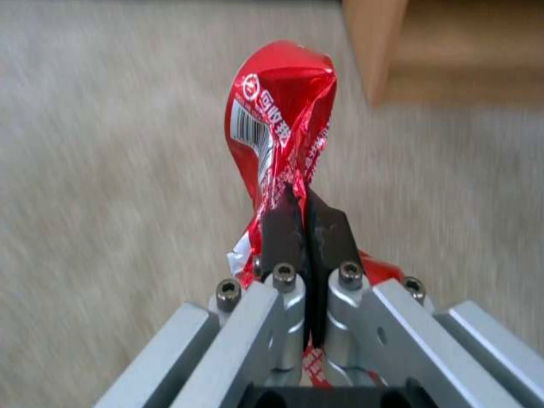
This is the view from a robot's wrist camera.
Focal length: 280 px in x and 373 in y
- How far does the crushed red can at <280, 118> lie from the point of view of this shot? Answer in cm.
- 13.5 centimeters
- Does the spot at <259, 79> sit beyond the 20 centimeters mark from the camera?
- No
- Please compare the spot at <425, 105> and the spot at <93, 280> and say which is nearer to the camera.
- The spot at <93, 280>
